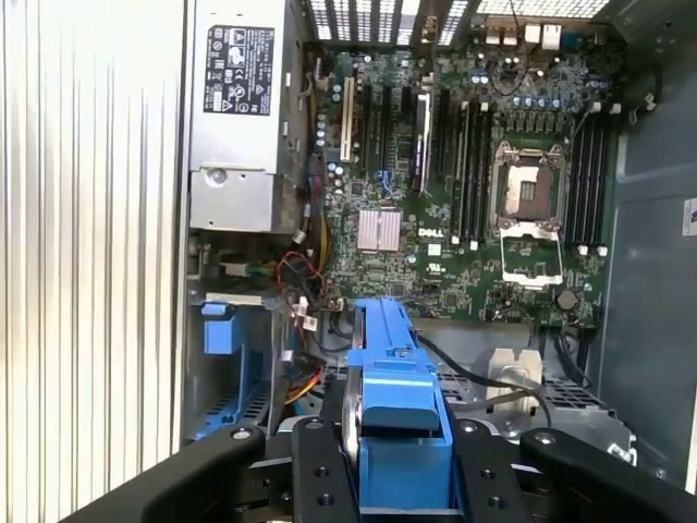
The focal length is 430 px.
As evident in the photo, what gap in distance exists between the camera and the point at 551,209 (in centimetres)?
45.7

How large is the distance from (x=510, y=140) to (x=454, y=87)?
8.2 centimetres

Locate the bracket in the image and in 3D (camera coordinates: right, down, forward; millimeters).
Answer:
(394, 404), at (10, 32, 97)

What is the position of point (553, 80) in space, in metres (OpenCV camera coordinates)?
(0.216, -0.195, 0.449)

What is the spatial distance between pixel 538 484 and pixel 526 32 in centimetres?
44.8

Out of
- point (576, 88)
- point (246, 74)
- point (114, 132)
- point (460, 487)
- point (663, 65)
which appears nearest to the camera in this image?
point (460, 487)

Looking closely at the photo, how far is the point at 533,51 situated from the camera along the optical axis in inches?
17.27

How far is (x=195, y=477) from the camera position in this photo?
0.08 metres

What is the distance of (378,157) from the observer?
45.9 centimetres

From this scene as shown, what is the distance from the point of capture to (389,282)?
18.51 inches

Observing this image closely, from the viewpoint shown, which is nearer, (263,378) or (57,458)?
(263,378)

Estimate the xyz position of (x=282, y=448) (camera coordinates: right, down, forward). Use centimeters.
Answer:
(-1.6, 4.4, 10.3)

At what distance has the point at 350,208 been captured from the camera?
46.4 centimetres

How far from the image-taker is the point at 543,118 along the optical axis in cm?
45.1

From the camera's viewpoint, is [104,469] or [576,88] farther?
[104,469]

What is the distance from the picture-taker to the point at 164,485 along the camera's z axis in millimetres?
80

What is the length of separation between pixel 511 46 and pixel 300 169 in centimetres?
25.8

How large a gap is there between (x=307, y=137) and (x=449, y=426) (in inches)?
15.28
